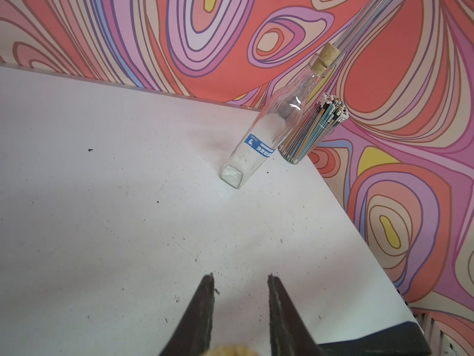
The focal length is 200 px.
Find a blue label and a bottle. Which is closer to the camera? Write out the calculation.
Blue label: at (264, 150), depth ≈ 33.6 cm
Bottle: at (277, 119), depth ≈ 30.2 cm
Comparison: 30.2 < 33.6
Closer: bottle
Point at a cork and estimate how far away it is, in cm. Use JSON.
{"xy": [329, 53], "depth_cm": 25.3}
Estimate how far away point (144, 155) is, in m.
0.349
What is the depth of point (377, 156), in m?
0.599
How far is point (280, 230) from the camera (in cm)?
42.0
